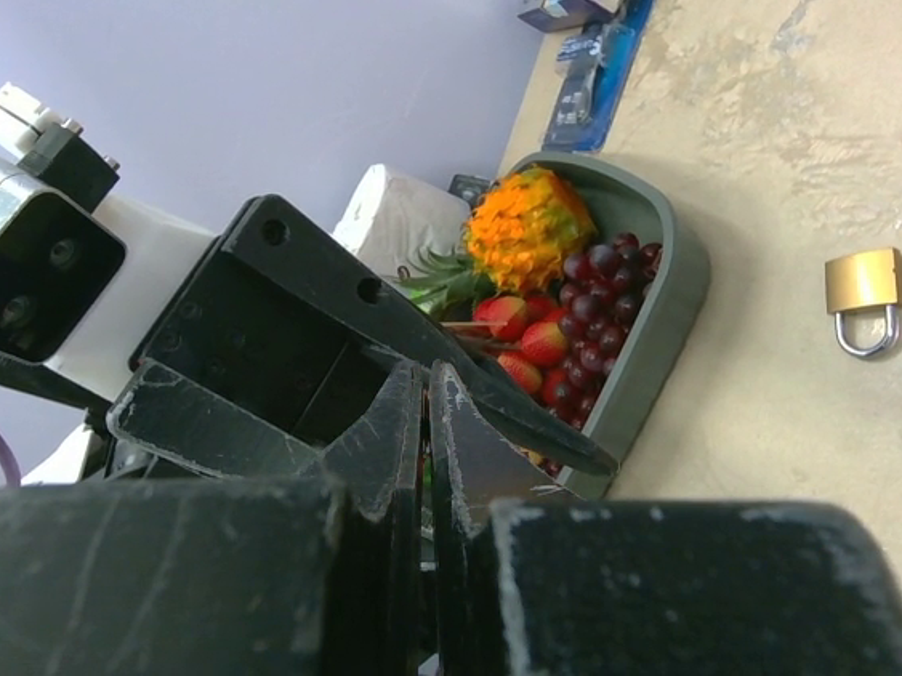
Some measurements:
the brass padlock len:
5.8 centimetres.
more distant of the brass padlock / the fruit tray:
The fruit tray.
